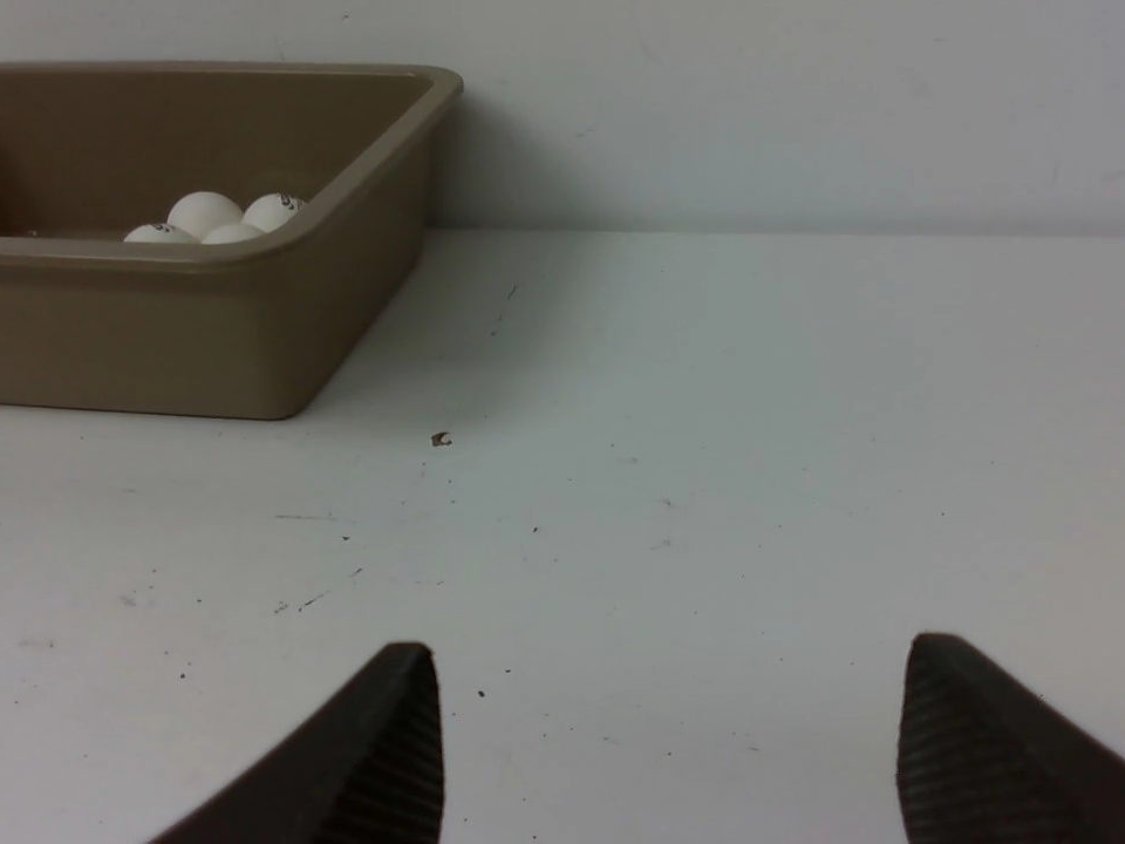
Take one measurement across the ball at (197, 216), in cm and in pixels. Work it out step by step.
Real size ≈ 3.0 cm
Edge pixels: (176, 227), (230, 200)
Size in pixels = √((230 − 176)² + (227 − 200)²) = 60 px
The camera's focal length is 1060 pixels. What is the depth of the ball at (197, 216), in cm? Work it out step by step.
Distance from the camera = focal length × real size / size in pixels = 1060 × 3.0 / 60 = 53.0 cm
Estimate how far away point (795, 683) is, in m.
0.316
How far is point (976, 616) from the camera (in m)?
0.336
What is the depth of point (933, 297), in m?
0.514
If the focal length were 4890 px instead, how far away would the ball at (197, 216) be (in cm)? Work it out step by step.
Distance from the camera = focal length × real size / size in pixels = 4890 × 3.0 / 60 = 244.5 cm
